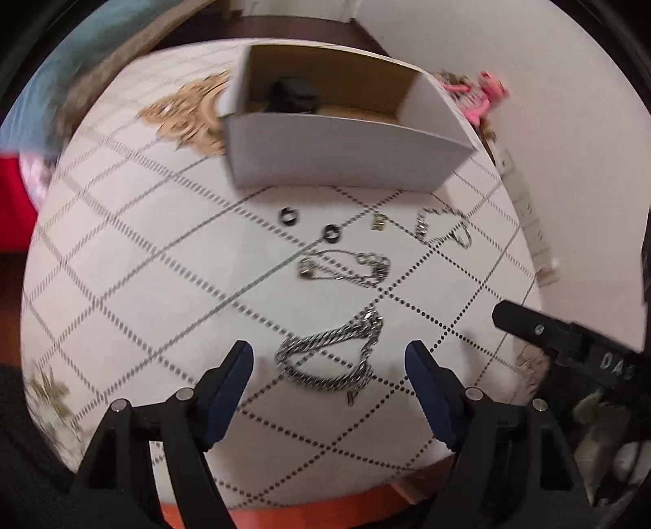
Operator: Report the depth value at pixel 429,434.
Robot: ~15.1 cm
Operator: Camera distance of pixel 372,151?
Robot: ~15.2 cm
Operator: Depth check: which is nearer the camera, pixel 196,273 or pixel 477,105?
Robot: pixel 196,273
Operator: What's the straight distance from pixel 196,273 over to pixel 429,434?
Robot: ~20.3 cm
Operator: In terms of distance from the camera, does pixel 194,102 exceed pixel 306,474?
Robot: yes
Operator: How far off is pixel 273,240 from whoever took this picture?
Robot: ~16.5 cm
